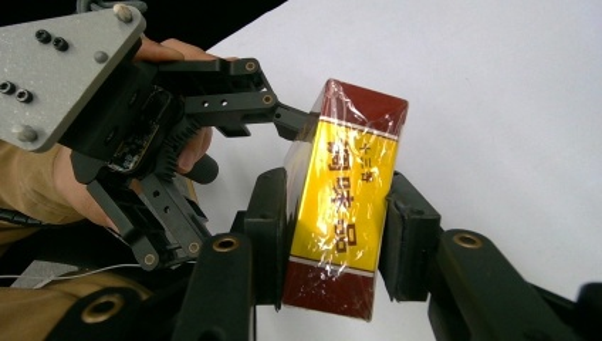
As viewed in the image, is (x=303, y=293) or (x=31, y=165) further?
(x=31, y=165)

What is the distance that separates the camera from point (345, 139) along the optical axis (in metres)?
0.085

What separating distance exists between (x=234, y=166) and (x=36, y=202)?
0.163 meters

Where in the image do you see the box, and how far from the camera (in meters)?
(341, 206), 0.083 meters

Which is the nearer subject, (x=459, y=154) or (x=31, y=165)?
(x=31, y=165)

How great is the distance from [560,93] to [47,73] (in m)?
0.339

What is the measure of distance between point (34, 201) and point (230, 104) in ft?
0.559

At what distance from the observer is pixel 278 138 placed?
0.323m

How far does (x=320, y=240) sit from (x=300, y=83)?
292mm

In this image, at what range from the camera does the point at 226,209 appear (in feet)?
1.006

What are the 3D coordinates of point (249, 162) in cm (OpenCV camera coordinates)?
(-5.4, -0.8, 32.3)

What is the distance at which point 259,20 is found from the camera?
425mm

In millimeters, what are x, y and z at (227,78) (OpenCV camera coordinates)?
(-40, -50, 168)

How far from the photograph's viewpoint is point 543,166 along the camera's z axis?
23.2 cm

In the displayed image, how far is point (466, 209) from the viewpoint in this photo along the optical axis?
23.6 centimetres

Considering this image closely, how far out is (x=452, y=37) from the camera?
0.311 m

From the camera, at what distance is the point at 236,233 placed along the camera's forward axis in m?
0.072

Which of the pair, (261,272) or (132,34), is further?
(132,34)
